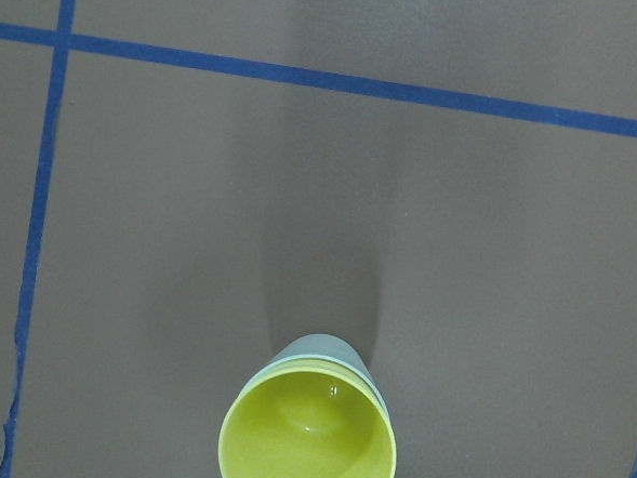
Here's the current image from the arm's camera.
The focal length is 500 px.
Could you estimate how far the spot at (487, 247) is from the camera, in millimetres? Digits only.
309

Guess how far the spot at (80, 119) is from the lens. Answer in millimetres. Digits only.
319

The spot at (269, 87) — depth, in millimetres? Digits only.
311

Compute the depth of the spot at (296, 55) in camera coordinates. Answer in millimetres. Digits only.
309

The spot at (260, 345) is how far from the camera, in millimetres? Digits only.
320

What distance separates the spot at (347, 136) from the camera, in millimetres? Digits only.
310

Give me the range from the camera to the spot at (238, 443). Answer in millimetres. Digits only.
234

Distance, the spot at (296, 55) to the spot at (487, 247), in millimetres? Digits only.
167

